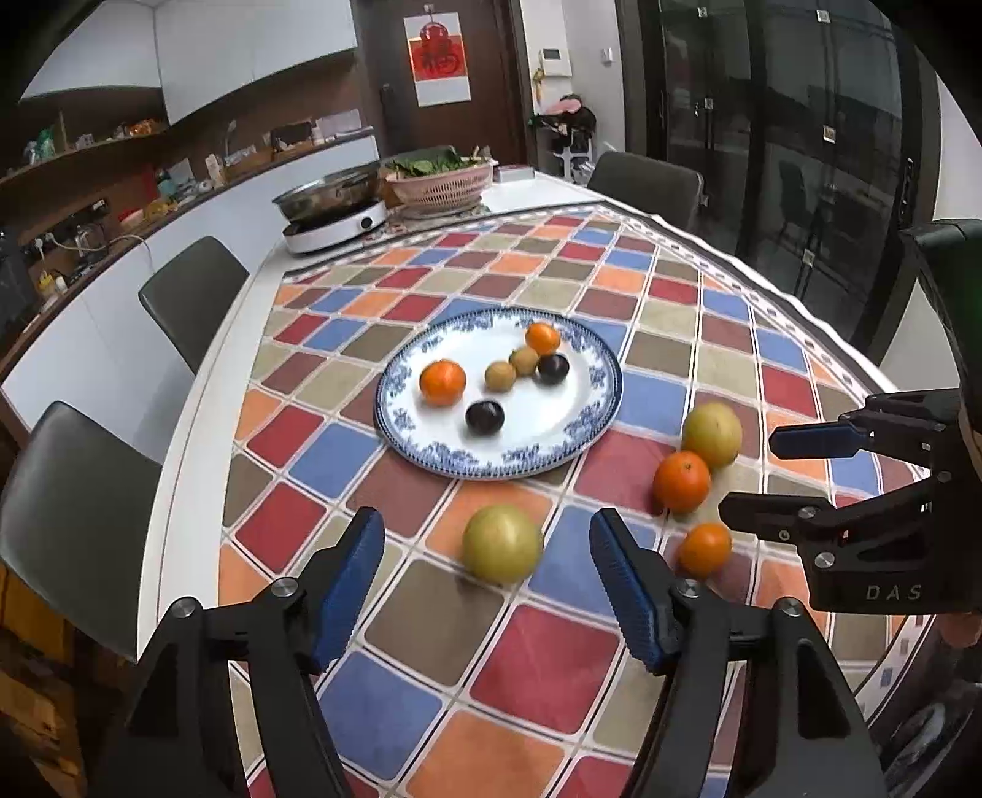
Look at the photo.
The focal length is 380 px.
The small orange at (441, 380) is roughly 39mm across.
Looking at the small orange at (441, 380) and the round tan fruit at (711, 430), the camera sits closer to the round tan fruit.
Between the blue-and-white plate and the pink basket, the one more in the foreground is the blue-and-white plate.
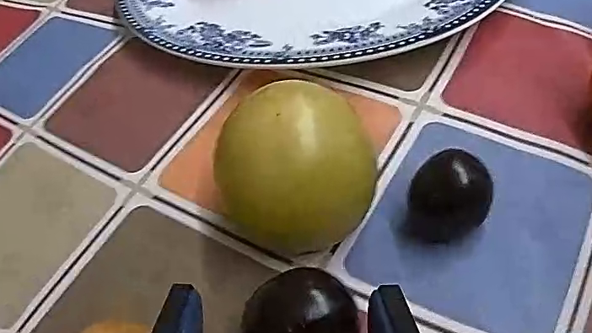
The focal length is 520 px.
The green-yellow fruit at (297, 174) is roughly 44mm across.
